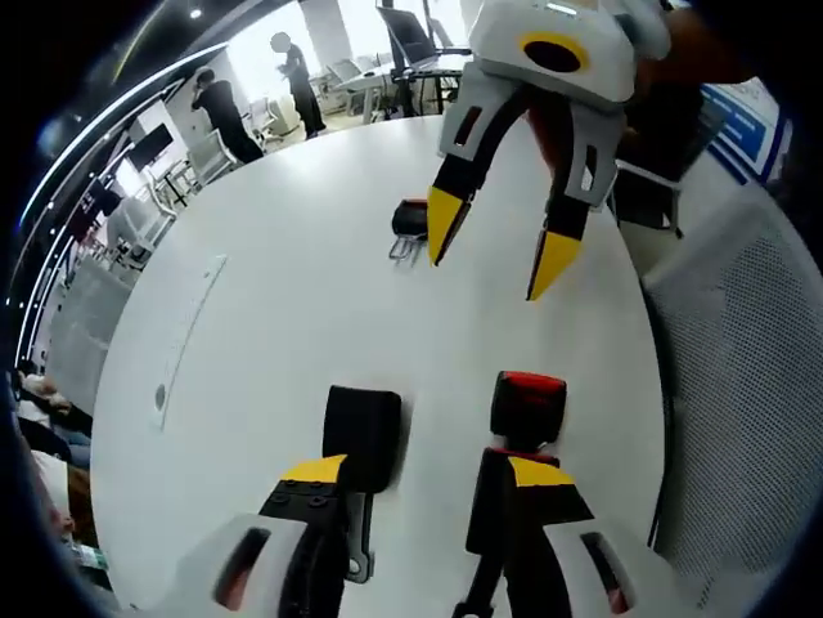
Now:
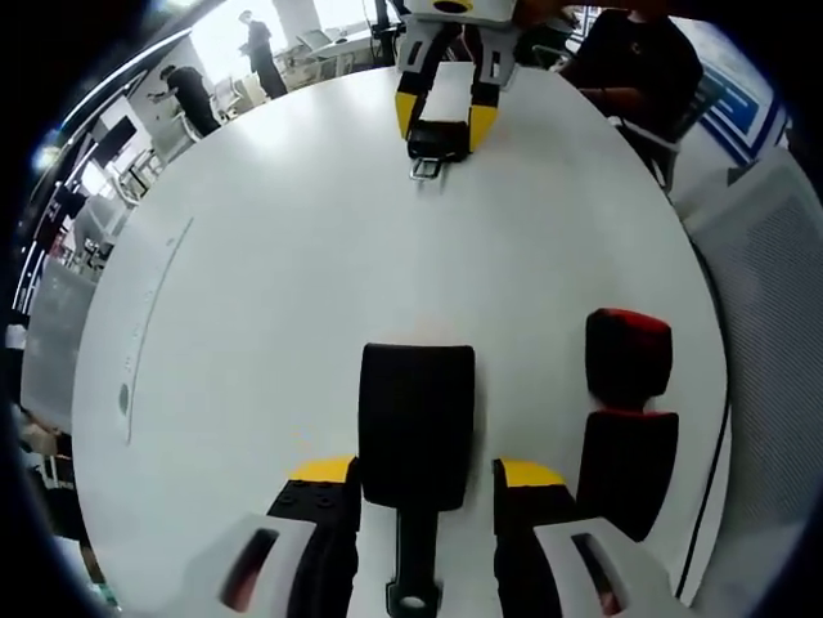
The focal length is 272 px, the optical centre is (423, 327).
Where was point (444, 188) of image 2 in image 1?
[415, 264]
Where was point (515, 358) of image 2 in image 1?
[440, 399]
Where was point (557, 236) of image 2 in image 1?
[497, 305]
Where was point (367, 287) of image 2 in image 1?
[350, 340]
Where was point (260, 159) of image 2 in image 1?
[285, 213]
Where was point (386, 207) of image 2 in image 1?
[371, 278]
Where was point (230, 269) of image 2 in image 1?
[258, 311]
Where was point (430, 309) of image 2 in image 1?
[388, 360]
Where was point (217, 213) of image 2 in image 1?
[249, 258]
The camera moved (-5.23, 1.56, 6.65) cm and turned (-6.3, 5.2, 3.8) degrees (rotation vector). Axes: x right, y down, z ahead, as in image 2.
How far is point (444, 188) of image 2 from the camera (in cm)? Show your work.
Match in image 1: (415, 264)
Lens distortion: too large to triangulate
Depth ≈ 19.0 cm
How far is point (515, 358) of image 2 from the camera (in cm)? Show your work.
Match in image 1: (440, 399)
Lens distortion: small
Corrected for the turn = (440, 399) rotated by (6.3, -5.2, -3.8) degrees = (419, 367)
Shift in x = 419 − 515 = -96 px
Pixels from centre = 419 − 423 = -4 px
Depth = (focal length × move right − pixels from centre × move ahead) ÷ shift = (272 × (-5.23) − (-4) × 6.65) ÷ (-96) = (-1422.56 − (-26.6)) ÷ (-96) = -1395.96 ÷ (-96) = 14.5 cm
